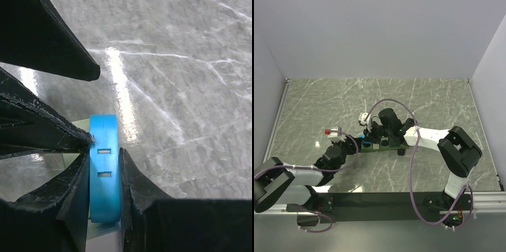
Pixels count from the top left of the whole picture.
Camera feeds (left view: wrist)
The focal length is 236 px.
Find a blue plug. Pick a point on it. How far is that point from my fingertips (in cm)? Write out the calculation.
Where the fingertips would meet: at (104, 155), depth ≈ 14.9 cm
Blue plug: at (104, 133), depth ≈ 13.3 cm
Forward = object depth − fingertip depth = 13.3 − 14.9 = -1.6 cm
Right of the fingertips ≈ 0.0 cm
Down from the fingertips ≈ -1.4 cm
Distance = √(forward² + right² + down²) = √((-1.6)² + 0.0² + (-1.4)²) = 2.1 cm
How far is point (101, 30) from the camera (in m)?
0.246
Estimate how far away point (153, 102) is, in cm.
23.4
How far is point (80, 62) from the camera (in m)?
0.161
